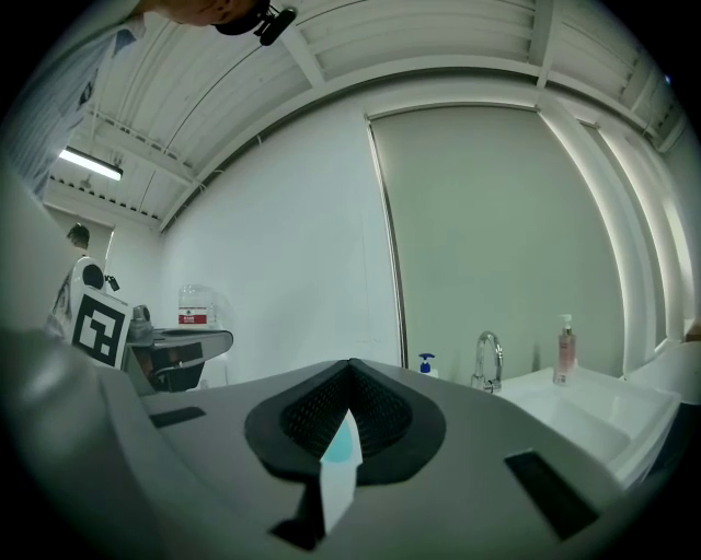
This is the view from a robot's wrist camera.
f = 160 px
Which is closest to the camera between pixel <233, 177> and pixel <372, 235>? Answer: pixel <372, 235>
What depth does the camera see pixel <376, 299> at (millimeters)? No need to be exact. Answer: 611
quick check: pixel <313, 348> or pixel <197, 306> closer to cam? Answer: pixel <313, 348>
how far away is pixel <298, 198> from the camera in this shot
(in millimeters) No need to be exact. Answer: 860
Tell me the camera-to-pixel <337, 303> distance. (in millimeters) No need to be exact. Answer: 666
